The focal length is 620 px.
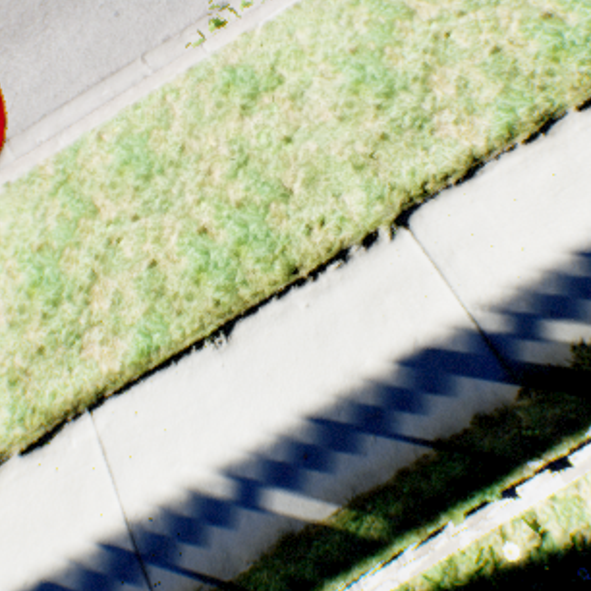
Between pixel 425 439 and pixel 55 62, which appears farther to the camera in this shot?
pixel 55 62

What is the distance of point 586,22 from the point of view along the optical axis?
12.6ft

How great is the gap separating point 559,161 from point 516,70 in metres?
0.68

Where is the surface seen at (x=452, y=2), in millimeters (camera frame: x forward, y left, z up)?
(4117, -1104, 2056)

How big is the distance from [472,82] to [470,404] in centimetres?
199

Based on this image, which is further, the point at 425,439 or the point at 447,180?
the point at 447,180

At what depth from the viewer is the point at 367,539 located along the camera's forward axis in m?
3.42

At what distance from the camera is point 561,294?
350 cm

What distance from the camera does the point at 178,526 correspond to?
12.0 feet

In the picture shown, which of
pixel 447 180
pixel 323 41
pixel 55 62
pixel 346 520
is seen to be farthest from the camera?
pixel 55 62

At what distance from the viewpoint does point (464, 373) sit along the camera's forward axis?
351 centimetres

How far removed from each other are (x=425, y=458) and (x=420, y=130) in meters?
1.93

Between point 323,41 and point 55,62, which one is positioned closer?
point 323,41

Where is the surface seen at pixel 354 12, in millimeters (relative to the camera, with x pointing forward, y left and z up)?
(4283, -438, 2087)

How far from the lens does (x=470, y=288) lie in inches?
142

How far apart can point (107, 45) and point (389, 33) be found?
2.44m

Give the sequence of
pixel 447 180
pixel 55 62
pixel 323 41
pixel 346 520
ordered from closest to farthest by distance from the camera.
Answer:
1. pixel 346 520
2. pixel 447 180
3. pixel 323 41
4. pixel 55 62

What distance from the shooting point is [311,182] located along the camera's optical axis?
4.00 meters

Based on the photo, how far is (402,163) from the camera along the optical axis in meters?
3.89

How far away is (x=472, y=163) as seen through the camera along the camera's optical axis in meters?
3.79

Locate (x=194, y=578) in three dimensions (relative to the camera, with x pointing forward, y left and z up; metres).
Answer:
(3.56, 0.55, -1.43)

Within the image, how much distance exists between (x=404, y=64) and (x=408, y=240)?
1271 mm

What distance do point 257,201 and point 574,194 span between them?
1.88 metres
